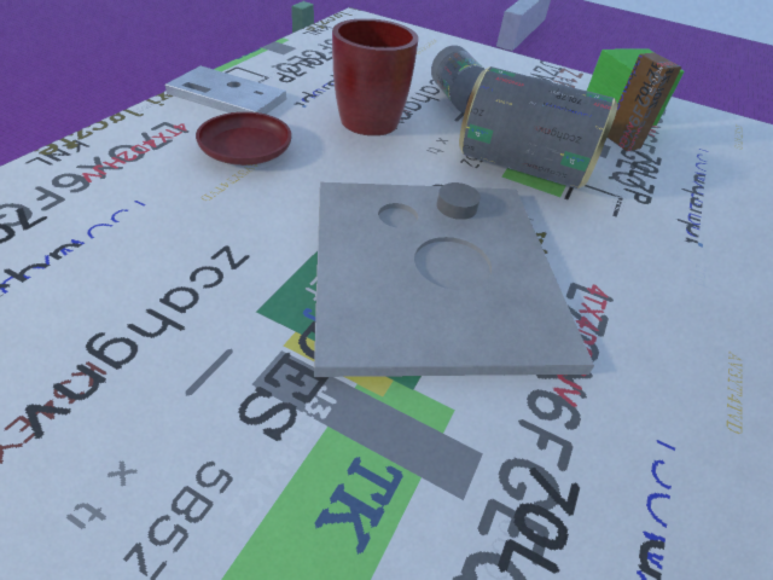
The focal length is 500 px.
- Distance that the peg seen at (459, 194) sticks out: 11mm
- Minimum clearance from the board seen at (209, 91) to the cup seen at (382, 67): 57mm
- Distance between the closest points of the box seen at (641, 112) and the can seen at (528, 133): 58mm
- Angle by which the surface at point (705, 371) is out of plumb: 90 degrees
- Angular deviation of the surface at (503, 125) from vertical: 18 degrees
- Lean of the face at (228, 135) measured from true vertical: 89 degrees
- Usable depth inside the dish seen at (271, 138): 10mm
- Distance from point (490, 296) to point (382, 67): 219mm
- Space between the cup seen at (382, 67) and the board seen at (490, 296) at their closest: 86mm
